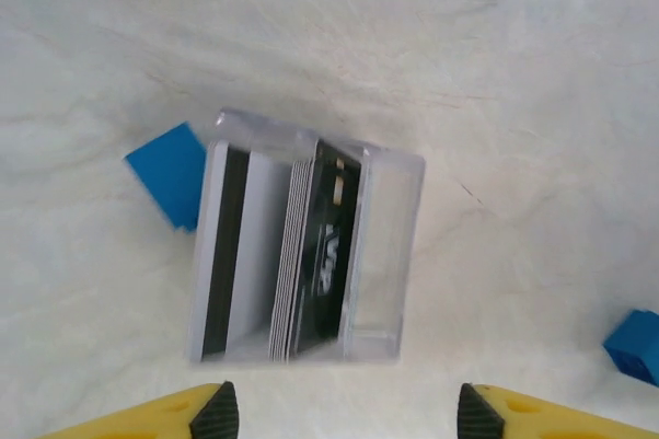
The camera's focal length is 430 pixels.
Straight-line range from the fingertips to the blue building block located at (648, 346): 28.2 cm.
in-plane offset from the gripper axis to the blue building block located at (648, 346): Right 20.4 cm, down 11.4 cm.
